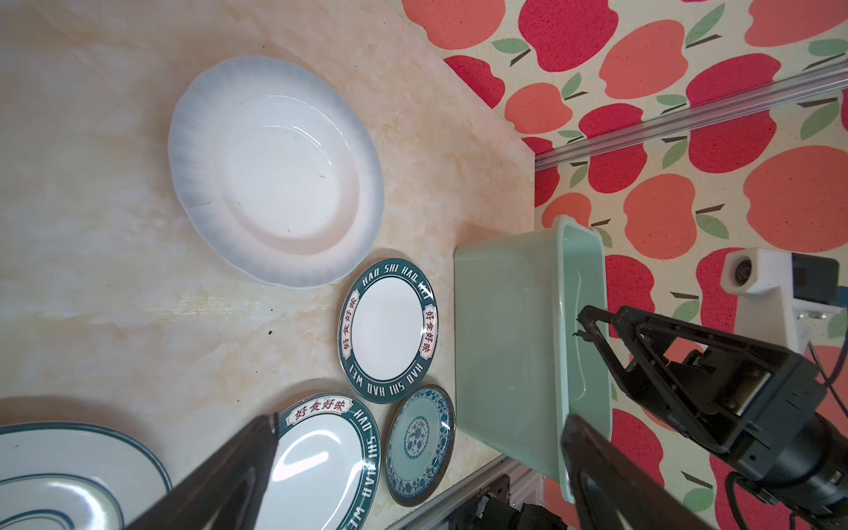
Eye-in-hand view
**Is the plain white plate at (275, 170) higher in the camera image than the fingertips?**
yes

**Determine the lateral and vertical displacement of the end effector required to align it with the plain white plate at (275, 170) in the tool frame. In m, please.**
0.152 m left, then 0.025 m up

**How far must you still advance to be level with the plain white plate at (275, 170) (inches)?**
10.3 in

